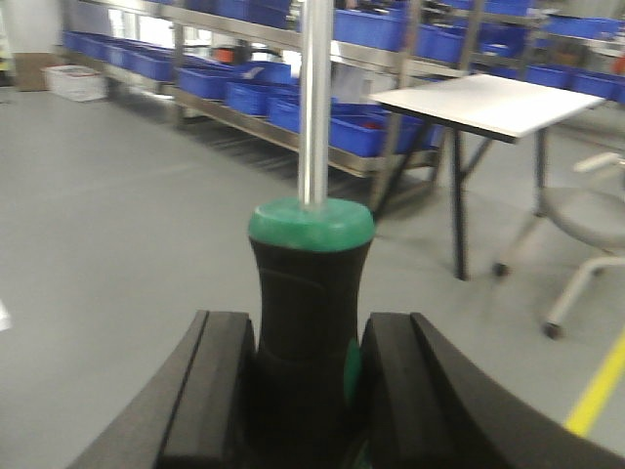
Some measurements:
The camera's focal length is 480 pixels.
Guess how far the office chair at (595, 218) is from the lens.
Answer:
178.2 centimeters.
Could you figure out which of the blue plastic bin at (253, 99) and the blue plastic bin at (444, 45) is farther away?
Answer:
The blue plastic bin at (253, 99).
